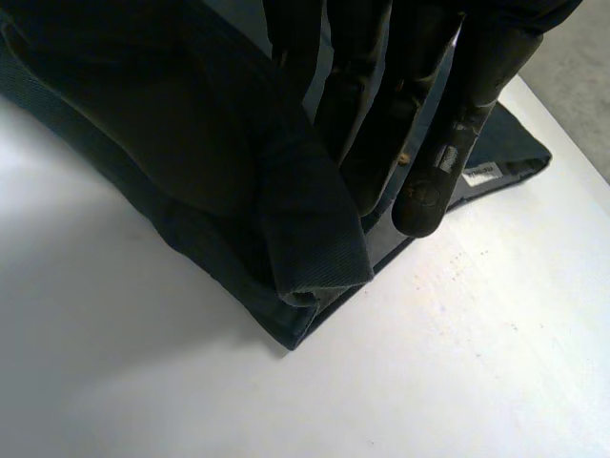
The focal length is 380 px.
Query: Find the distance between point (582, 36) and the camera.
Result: 58.2 centimeters
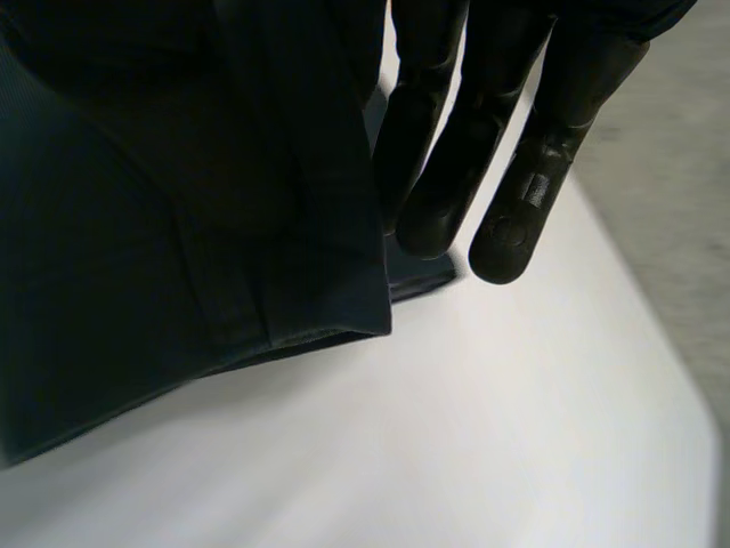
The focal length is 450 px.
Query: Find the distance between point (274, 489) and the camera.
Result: 19.5 centimeters
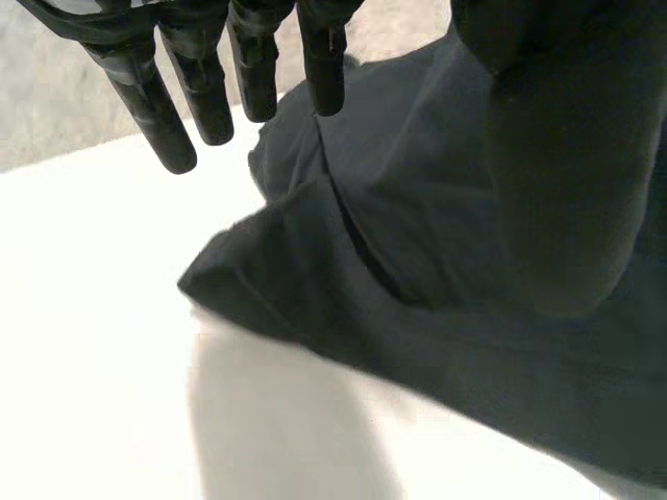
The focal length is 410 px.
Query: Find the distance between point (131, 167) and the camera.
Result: 57.0 centimeters
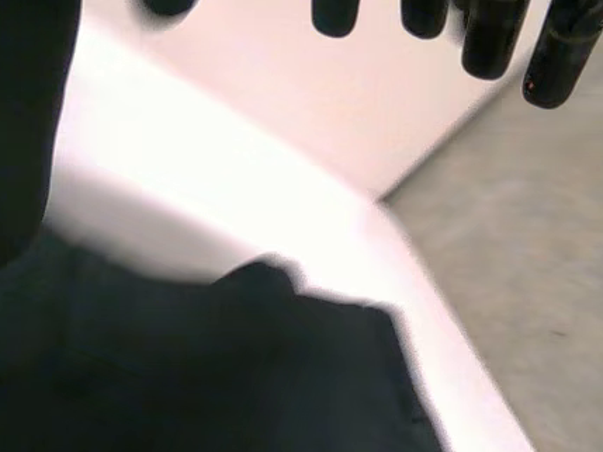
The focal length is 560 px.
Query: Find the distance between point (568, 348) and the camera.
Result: 63.4 centimeters
